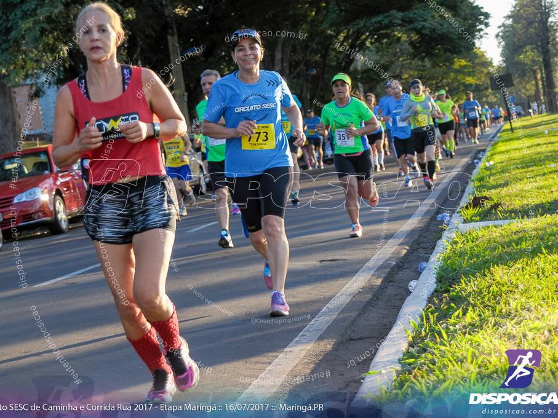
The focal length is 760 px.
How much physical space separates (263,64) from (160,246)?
90.7ft

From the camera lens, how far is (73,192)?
16244mm

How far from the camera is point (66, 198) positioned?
1582 centimetres

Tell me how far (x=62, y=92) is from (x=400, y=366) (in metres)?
2.28

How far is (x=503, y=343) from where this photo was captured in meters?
4.04

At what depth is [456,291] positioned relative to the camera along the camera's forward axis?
18.1 ft

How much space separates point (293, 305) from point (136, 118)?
267cm

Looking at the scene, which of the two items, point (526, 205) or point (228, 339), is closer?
point (228, 339)

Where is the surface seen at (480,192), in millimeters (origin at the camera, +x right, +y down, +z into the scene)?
(2985, -241, 11237)

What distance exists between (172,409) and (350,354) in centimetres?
126

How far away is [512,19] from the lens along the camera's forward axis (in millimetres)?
54426

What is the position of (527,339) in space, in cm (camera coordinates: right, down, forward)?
(133, 70, 408)

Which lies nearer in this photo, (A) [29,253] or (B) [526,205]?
(B) [526,205]

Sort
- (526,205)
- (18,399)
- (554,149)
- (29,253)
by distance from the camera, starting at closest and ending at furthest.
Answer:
(18,399) < (526,205) < (29,253) < (554,149)

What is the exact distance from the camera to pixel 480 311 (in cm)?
482

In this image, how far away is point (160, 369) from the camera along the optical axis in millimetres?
4057

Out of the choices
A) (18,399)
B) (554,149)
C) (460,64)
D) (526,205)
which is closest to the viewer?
(18,399)

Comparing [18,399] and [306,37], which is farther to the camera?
[306,37]

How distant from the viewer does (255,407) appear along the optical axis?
3.80 metres

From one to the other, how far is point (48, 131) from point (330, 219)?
1487 inches

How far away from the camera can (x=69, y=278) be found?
8854 millimetres

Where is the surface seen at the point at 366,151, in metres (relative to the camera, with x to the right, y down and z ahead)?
(1.11, -0.73, 9.61)

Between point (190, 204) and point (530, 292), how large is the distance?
1343cm
